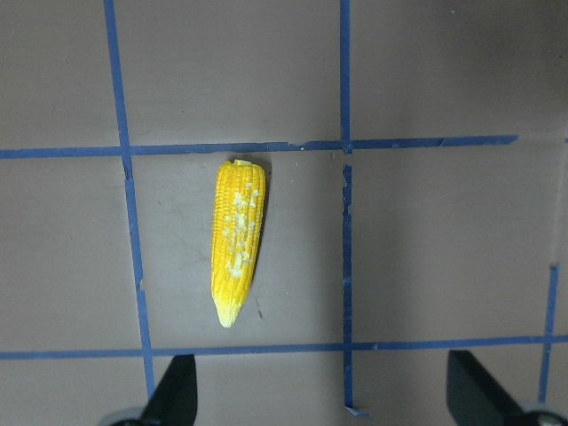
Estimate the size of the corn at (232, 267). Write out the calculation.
Actual span ≈ 18.3 cm
Edge pixels: (226, 327), (243, 161)
Span in pixels = √((243 - 226)² + (327 - 161)²) = 167 px
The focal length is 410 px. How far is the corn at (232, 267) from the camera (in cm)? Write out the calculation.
Depth = focal length · actual span / span in pixels = 410 · 18.3 / 167 = 44.9 cm
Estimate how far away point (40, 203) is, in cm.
45.4
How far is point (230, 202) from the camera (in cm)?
41.2
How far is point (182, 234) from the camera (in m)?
0.463
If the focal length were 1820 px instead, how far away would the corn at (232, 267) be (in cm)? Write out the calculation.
Depth = focal length · actual span / span in pixels = 1820 · 18.3 / 167 = 199.4 cm
